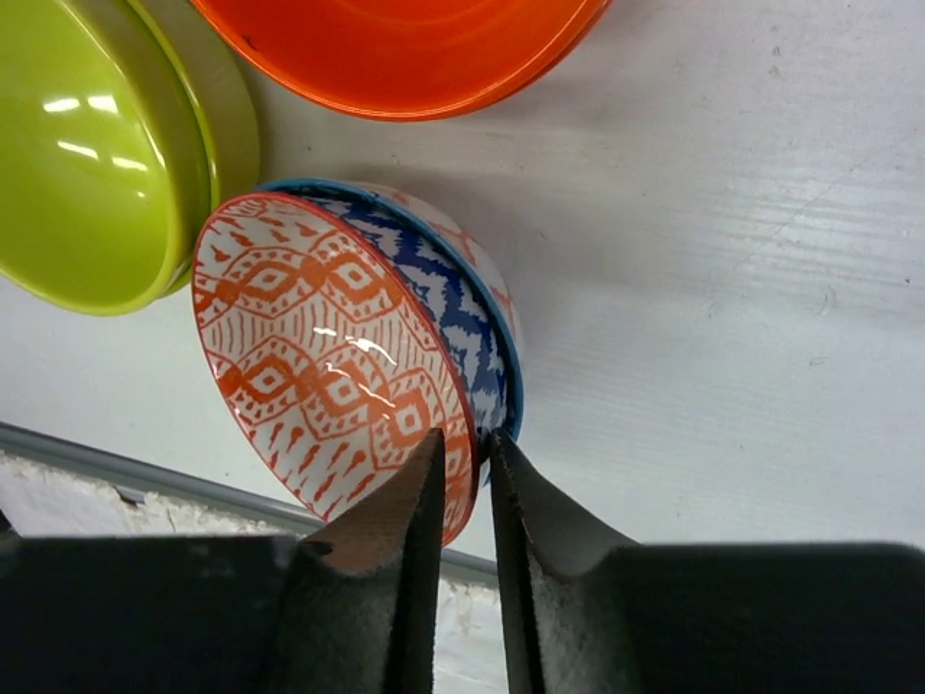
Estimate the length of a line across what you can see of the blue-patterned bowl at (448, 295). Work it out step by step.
Actual size ≈ 8.1 cm
Edges: (318, 180), (520, 411)
Size in the image = √((520 − 318)² + (411 − 180)²) = 307 px
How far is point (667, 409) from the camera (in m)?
0.22
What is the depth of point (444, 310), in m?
0.13
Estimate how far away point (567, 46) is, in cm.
11.5
